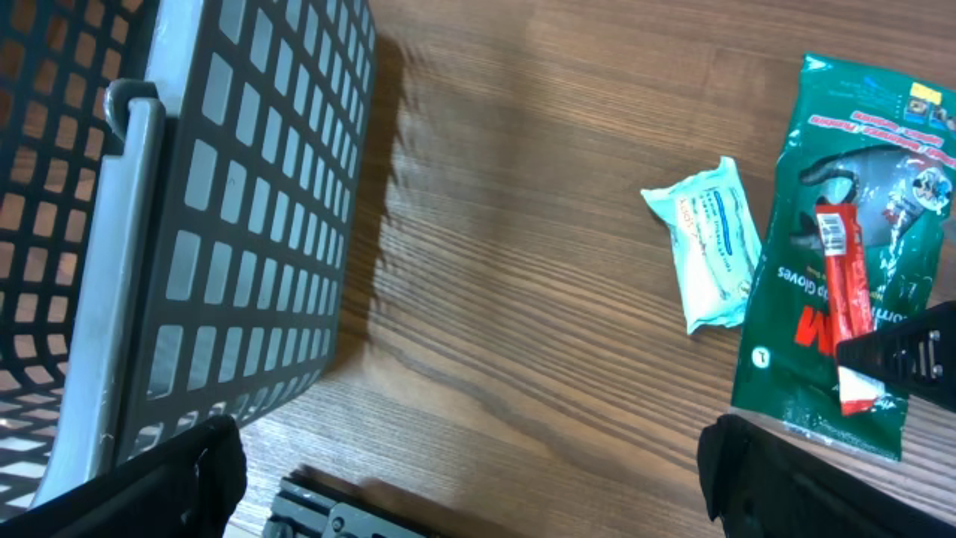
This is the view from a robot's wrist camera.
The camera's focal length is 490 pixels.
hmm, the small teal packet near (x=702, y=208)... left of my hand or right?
right
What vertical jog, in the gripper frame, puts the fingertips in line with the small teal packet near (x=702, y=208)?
Down: 0.046 metres
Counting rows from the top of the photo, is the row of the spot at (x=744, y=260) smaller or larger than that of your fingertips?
Smaller
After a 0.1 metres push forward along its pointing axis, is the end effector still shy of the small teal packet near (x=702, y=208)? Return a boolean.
True
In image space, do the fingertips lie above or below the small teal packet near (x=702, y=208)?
Below
